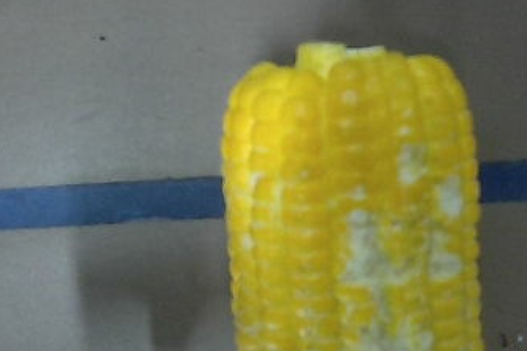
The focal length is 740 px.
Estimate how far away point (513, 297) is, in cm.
18.0
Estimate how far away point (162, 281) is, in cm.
17.9
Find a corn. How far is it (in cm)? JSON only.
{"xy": [350, 146], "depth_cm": 13.1}
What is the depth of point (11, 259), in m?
0.179
